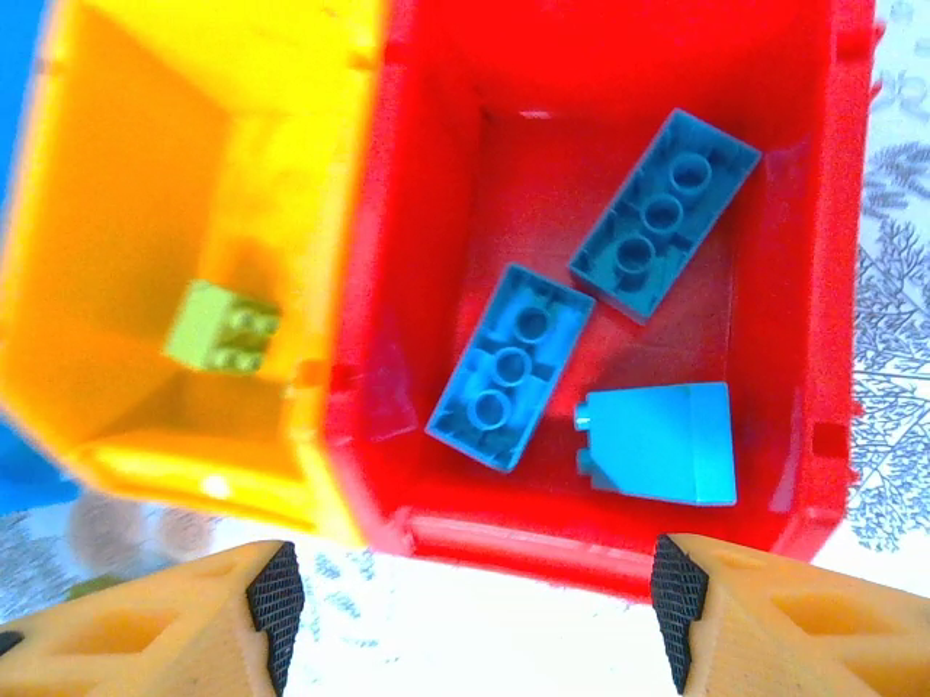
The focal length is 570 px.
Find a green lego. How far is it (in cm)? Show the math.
Position in the image: (225, 327)
Opposite edges: (178, 315), (265, 349)
Size in the image = sqrt((265 - 178)^2 + (349 - 315)^2) = 93 px
Actual size ≈ 3.5 cm
Distance = focal length * actual size / size in the image = 570 * 3.5 / 93 = 21.5 cm
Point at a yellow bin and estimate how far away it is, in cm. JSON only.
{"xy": [147, 218], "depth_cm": 21.8}
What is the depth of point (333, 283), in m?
0.150
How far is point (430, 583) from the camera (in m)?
0.213
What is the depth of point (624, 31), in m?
0.167
